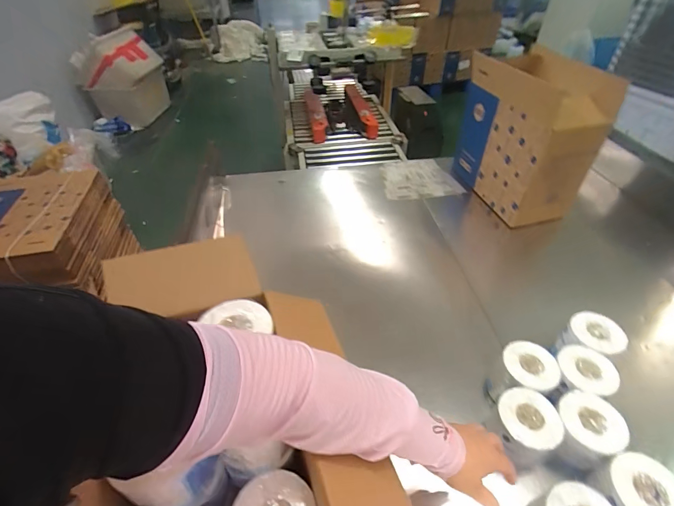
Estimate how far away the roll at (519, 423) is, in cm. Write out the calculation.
Edges: (502, 393), (548, 457)
True size ≈ 14.1 cm
Size in the image = √((548 - 502)² + (457 - 393)²) = 79 px
Focal length ≈ 340 px
Depth = focal length · true size / size in the image = 340 · 14.1 / 79 = 60.7 cm
